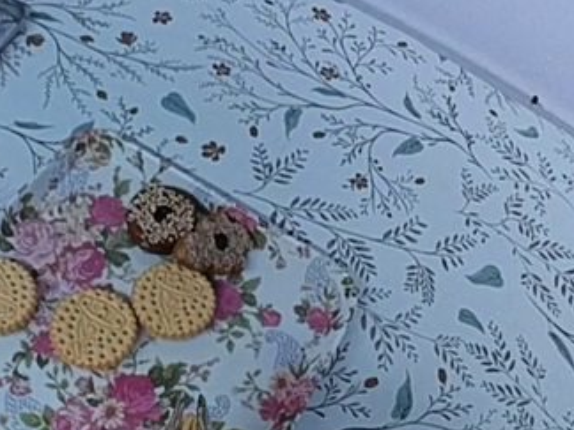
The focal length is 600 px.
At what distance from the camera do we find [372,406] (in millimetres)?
351

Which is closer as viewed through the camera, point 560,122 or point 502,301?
point 502,301

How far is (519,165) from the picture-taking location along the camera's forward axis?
1.610 ft

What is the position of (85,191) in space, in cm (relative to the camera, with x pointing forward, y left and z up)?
(37.2, 12.9, 1.4)

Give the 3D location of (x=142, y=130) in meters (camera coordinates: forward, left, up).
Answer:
(0.412, 0.101, 0.060)

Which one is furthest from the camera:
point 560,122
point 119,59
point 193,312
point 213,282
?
point 560,122

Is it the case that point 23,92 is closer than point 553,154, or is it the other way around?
point 23,92

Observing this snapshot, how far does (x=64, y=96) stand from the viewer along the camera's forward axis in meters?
0.410

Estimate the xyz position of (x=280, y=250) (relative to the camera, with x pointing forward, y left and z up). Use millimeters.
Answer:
(381, 4, -22)

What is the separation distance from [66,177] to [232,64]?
0.549 feet

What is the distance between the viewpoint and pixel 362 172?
443 millimetres

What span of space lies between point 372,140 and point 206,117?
0.129 m

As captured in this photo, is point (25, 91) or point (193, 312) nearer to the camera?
point (193, 312)

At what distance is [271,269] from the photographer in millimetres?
378

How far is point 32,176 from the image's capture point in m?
0.370

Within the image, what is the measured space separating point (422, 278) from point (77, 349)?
0.753 ft

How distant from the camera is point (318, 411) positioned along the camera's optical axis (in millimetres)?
342

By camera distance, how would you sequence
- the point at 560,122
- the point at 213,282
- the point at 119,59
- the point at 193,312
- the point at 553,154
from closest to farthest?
the point at 193,312
the point at 213,282
the point at 119,59
the point at 553,154
the point at 560,122

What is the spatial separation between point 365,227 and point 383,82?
14.8cm

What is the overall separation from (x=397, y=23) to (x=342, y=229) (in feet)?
0.852

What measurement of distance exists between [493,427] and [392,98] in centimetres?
27.0

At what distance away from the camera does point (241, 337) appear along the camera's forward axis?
0.350m

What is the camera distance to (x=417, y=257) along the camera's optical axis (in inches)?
16.34
